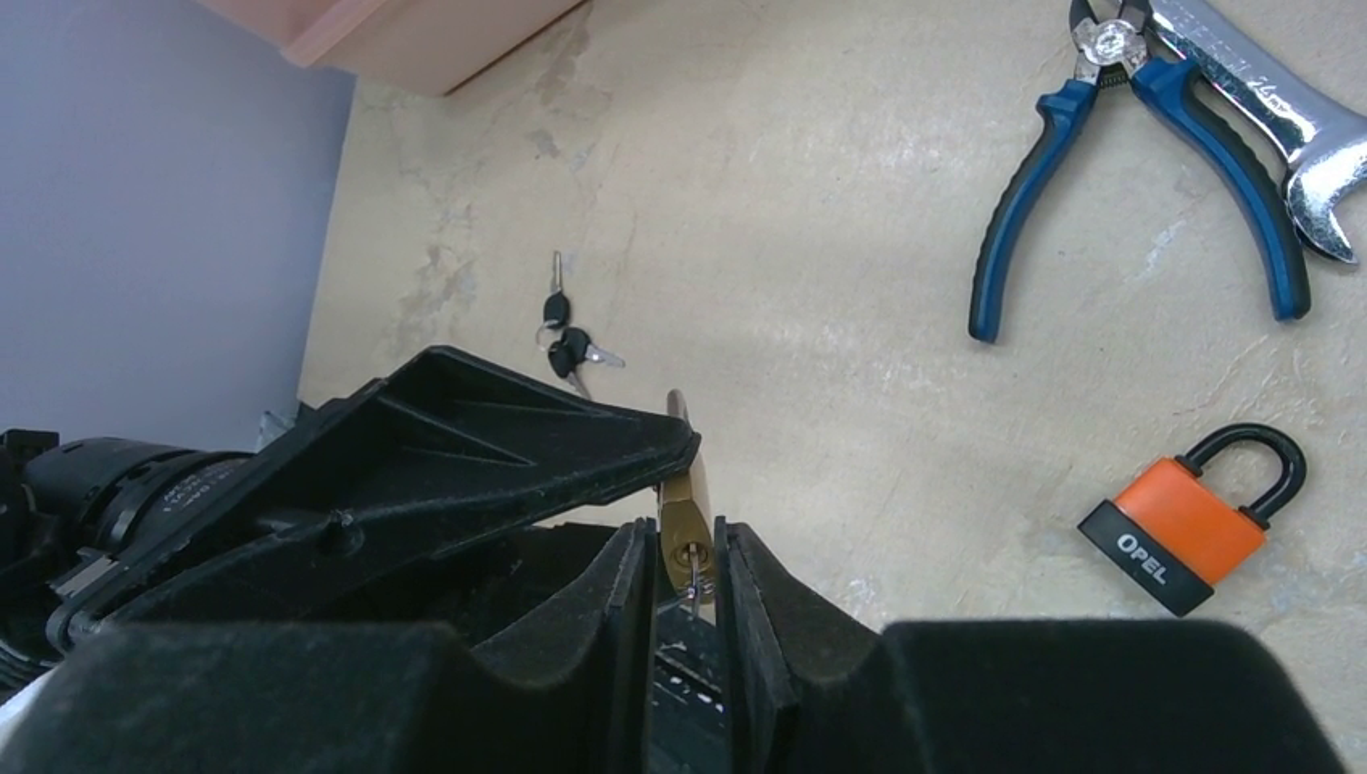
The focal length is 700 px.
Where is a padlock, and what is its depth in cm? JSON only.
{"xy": [1169, 532], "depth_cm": 25.1}
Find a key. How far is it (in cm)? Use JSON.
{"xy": [576, 342], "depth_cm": 45.6}
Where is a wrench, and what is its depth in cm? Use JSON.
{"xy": [1317, 129], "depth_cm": 24.7}
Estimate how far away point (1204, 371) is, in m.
0.267
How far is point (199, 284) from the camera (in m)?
0.622
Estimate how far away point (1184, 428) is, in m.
0.270
